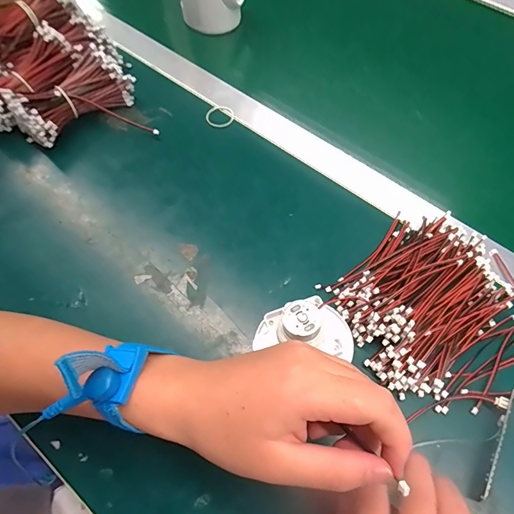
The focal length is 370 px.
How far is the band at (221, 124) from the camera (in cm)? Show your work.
Endpoints: (205, 117), (235, 117)
Actual size ≈ 3.5 cm
Apparent size = 235 - 205 = 30 px
Distance = focal length × actual size / apparent size = 370 × 3.5 / 30 = 43.2 cm
